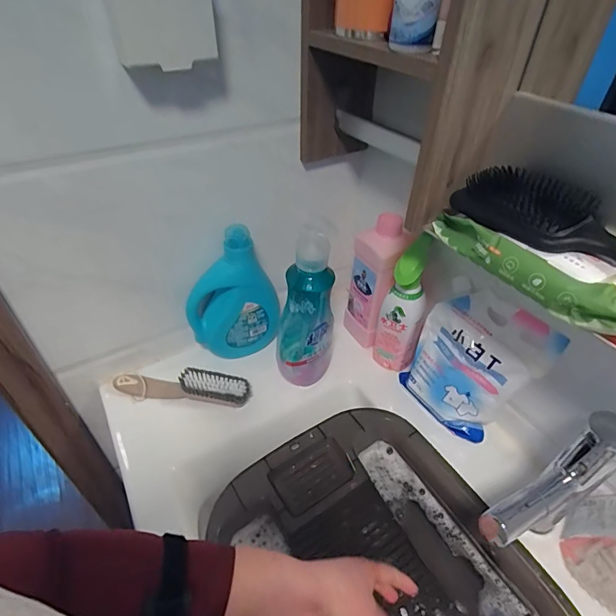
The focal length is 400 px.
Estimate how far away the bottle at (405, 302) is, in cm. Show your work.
Edges: (423, 232), (395, 371)
Actual size across the line of sight ≈ 22.6 cm
Apparent size = √((423 − 395)² + (371 − 232)²) = 142 px
Distance = focal length × actual size ÷ apparent size = 400 × 22.6 ÷ 142 = 63.7 cm
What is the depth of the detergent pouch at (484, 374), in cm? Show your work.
Edges: (532, 313), (435, 418)
Actual size across the line of sight ≈ 20.4 cm
Apparent size = √((532 − 435)² + (418 − 313)²) = 143 px
Distance = focal length × actual size ÷ apparent size = 400 × 20.4 ÷ 143 = 57.1 cm
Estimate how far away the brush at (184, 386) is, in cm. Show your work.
Edges: (112, 380), (251, 391)
Actual size across the line of sight ≈ 22.0 cm
Apparent size = √((251 − 112)² + (391 − 380)²) = 139 px
Distance = focal length × actual size ÷ apparent size = 400 × 22.0 ÷ 139 = 63.3 cm
